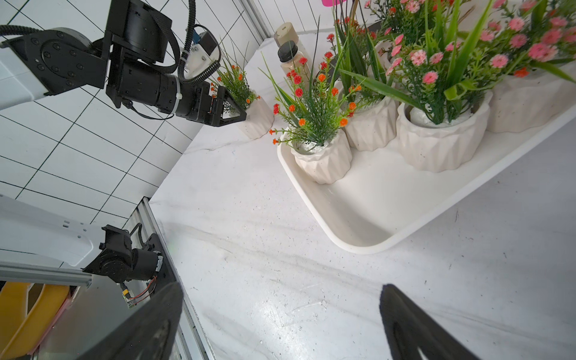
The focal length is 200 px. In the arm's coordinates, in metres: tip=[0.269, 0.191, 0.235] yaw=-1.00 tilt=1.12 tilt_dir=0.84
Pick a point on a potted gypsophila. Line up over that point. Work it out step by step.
Potted gypsophila: pixel (514, 101)
Where the gripper would land: (363, 313)
Error right in the picture ≈ 0.207 m
Error up in the picture ≈ 0.177 m
Picture right, in the arm's axes = (cos(yaw), sin(yaw)) = (cos(-1.00), sin(-1.00)) = (0.540, -0.841)
Picture up, in the arm's axes = (-sin(yaw), cos(yaw)) = (0.841, 0.540)
Move = error right * picture right + error up * picture up = 0.207 * (0.540, -0.841) + 0.177 * (0.841, 0.540) = (0.261, -0.079) m
New position = tip + move = (0.269, 0.191) + (0.261, -0.079) = (0.530, 0.112) m
Length of the move = sqrt(0.261^2 + (-0.079)^2) = 0.273 m
Lined up to begin with (within 0.02 m)? 0.273 >= 0.02, so no
